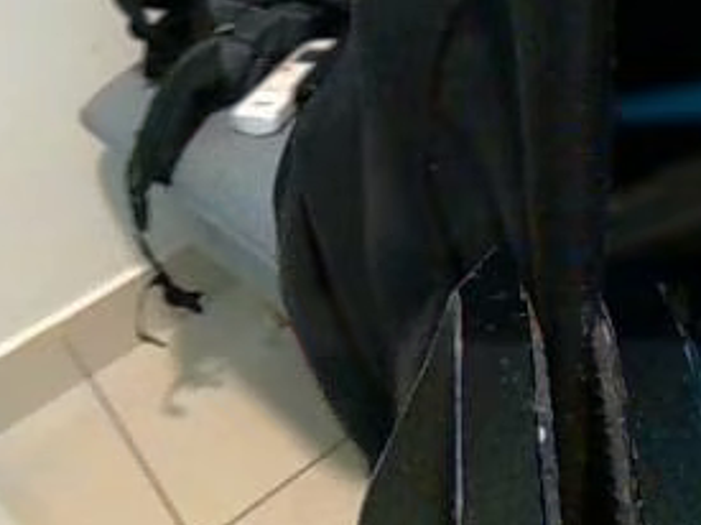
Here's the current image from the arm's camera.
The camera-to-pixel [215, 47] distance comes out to 92.9 cm.
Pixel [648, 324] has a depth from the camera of 8.2 cm.
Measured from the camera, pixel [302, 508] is 99.8 cm away.
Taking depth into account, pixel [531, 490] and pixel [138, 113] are 107.0 cm apart.
